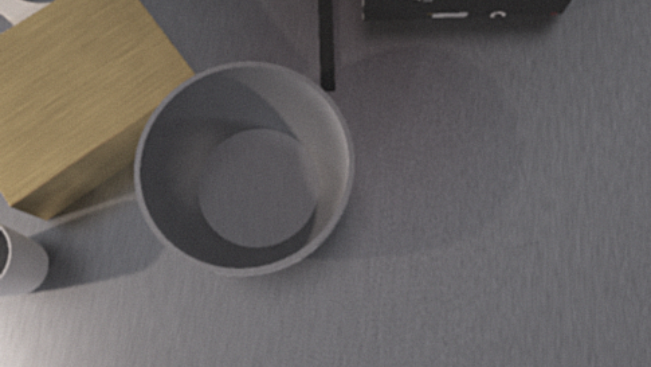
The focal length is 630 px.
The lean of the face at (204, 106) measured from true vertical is 17°.
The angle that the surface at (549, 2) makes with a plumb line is 0°.
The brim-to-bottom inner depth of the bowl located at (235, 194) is 0.064 m.
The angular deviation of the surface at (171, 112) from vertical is 5°.
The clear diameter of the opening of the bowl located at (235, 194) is 0.127 m.
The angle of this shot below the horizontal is 76°.
